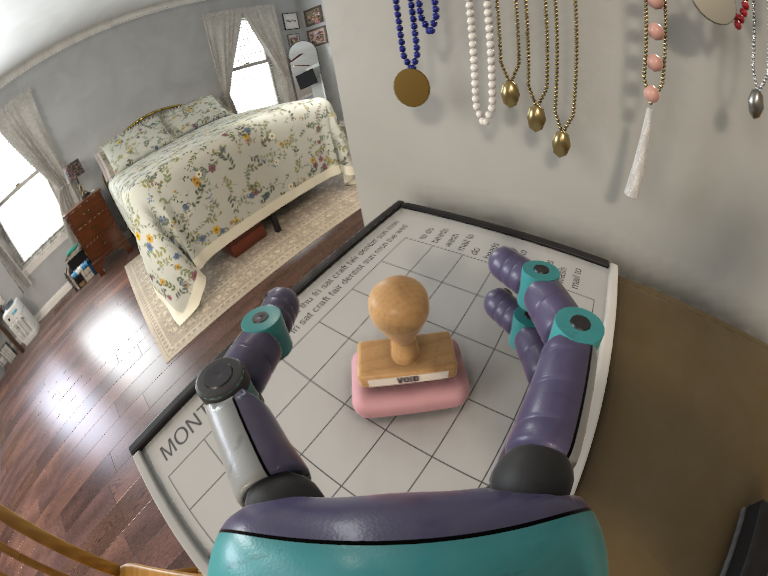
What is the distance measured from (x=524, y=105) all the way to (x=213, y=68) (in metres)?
3.981

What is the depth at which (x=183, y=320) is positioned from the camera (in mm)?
1343

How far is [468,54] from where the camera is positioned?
25.4 centimetres

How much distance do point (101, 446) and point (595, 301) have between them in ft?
5.888

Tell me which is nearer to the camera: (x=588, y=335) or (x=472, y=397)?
(x=588, y=335)

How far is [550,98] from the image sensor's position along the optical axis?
0.777 feet

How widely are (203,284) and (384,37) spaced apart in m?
1.496

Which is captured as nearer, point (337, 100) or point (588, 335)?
point (588, 335)

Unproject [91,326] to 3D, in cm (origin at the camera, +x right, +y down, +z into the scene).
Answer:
(-217.4, 28.6, 146.2)

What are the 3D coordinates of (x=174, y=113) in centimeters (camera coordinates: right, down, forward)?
(-217.9, -181.5, 221.2)

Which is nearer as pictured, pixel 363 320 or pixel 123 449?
pixel 363 320

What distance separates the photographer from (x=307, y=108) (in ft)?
5.467

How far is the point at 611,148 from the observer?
0.746 feet

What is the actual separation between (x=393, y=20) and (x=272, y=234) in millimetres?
1760

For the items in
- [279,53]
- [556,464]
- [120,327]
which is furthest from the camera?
[279,53]

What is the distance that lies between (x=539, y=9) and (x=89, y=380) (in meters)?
2.268

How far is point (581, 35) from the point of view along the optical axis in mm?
170

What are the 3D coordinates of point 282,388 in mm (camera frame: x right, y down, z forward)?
(-82, 81, 223)

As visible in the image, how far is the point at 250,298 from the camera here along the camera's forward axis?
142.9 cm

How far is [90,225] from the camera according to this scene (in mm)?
1756

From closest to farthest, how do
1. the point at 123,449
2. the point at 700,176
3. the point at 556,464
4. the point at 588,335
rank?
the point at 556,464
the point at 588,335
the point at 700,176
the point at 123,449

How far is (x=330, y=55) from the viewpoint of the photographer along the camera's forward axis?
3.303 meters

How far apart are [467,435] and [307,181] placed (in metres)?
1.973
